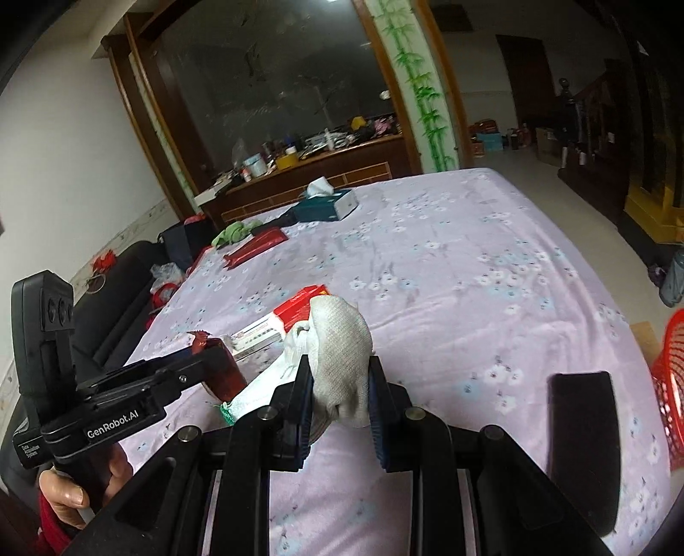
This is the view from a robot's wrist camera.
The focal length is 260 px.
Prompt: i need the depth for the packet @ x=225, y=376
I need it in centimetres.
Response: 16.8 centimetres

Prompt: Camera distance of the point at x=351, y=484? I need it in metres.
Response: 0.180 metres

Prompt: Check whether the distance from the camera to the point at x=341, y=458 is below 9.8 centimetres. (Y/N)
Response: N

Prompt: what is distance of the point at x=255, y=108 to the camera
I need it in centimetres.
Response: 108.7 centimetres

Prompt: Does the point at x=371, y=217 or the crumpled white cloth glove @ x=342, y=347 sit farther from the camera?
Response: the point at x=371, y=217

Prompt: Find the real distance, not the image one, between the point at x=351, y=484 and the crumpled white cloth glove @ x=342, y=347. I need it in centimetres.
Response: 14.9 centimetres

